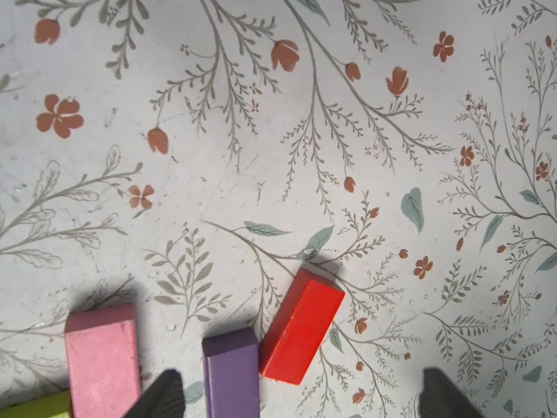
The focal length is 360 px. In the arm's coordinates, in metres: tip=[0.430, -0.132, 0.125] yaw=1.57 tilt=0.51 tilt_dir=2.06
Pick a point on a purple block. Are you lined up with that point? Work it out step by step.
Purple block: pixel (230, 351)
Spot straight below the gripper: (209, 242)
Error right in the image ≈ 0.005 m
Error up in the image ≈ -0.056 m
Image right, in the arm's axes = (cos(yaw), sin(yaw)) = (cos(1.57), sin(1.57)) = (0.001, 1.000)
Image up, in the arm's axes = (-sin(yaw), cos(yaw)) = (-1.000, 0.001)
Move = error right × image right + error up × image up = 0.005 × (0.001, 1.000) + (-0.056) × (-1.000, 0.001) = (0.056, 0.005) m
Target = tip + move = (0.430, -0.132) + (0.056, 0.005) = (0.486, -0.127) m
Length of the move = √(0.056² + 0.005²) = 0.056 m
Lined up (within 0.02 m)? 0.056 ≥ 0.02, so no
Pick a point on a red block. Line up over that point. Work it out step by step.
Red block: pixel (311, 302)
Spot straight below the gripper: (209, 242)
Error right in the image ≈ 0.053 m
Error up in the image ≈ -0.040 m
Image right, in the arm's axes = (cos(yaw), sin(yaw)) = (cos(1.57), sin(1.57)) = (0.001, 1.000)
Image up, in the arm's axes = (-sin(yaw), cos(yaw)) = (-1.000, 0.001)
Move = error right × image right + error up × image up = 0.053 × (0.001, 1.000) + (-0.040) × (-1.000, 0.001) = (0.040, 0.053) m
Target = tip + move = (0.430, -0.132) + (0.040, 0.053) = (0.470, -0.079) m
Length of the move = √(0.040² + 0.053²) = 0.066 m
Lined up before the move (within 0.02 m)? 0.066 ≥ 0.02, so no
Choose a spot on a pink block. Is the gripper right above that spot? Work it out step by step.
Pink block: pixel (100, 334)
Spot straight below the gripper: (209, 242)
Error right in the image ≈ -0.054 m
Error up in the image ≈ -0.027 m
Image right, in the arm's axes = (cos(yaw), sin(yaw)) = (cos(1.57), sin(1.57)) = (0.001, 1.000)
Image up, in the arm's axes = (-sin(yaw), cos(yaw)) = (-1.000, 0.001)
Move = error right × image right + error up × image up = -0.054 × (0.001, 1.000) + (-0.027) × (-1.000, 0.001) = (0.027, -0.054) m
Target = tip + move = (0.430, -0.132) + (0.027, -0.054) = (0.457, -0.186) m
Length of the move = √(0.027² + (-0.054)²) = 0.060 m
Lined up (within 0.02 m)? 0.060 ≥ 0.02, so no
